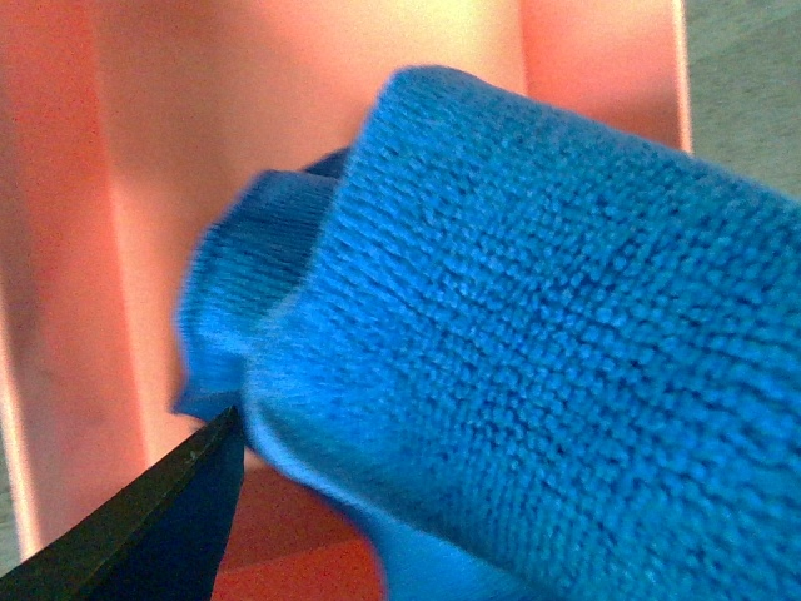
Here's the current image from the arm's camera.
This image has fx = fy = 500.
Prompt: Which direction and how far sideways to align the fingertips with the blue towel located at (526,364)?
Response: Right 0.4 inches

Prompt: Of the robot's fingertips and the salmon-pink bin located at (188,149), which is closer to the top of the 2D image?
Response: The salmon-pink bin located at (188,149)

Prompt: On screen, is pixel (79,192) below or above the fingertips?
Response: Above

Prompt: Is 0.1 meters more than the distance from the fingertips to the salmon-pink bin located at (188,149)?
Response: No

